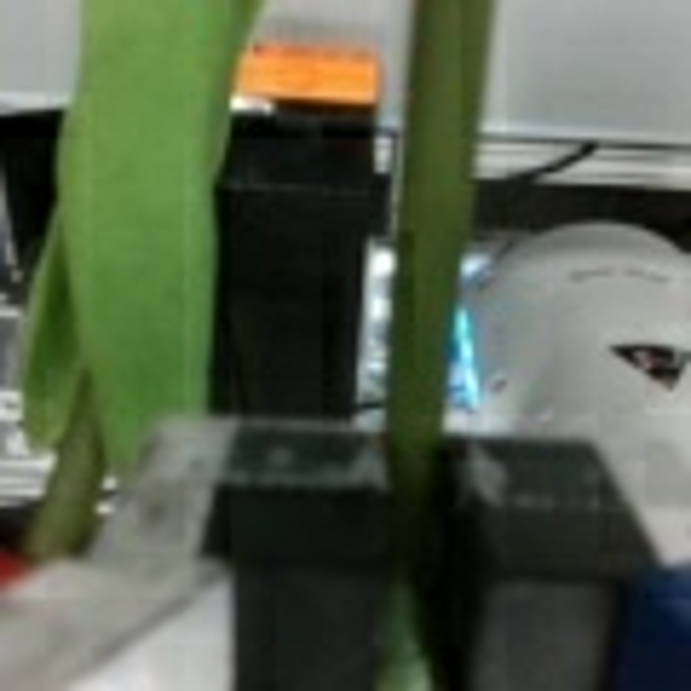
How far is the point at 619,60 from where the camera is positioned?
327 mm

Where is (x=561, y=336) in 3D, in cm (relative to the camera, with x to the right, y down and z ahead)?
(9.1, -1.7, 42.1)

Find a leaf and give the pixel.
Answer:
[135,215]

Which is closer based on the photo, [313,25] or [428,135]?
[428,135]

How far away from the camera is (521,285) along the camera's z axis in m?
0.462

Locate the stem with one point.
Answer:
(434,290)

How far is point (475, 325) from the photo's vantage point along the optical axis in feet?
1.555

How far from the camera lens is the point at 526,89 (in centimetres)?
33.2

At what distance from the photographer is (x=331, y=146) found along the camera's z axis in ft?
1.085

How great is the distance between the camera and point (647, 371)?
0.388m

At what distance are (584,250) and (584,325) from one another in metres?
0.059

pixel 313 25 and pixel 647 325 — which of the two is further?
pixel 647 325

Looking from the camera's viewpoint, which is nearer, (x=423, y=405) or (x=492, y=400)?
(x=423, y=405)

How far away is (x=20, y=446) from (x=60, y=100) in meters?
0.327

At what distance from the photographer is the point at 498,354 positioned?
0.442m

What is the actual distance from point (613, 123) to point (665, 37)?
3.4 centimetres

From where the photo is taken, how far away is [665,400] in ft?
1.224

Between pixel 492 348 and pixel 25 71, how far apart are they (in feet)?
0.804

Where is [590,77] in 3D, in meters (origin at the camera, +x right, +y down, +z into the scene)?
(0.081, -0.111, 0.330)
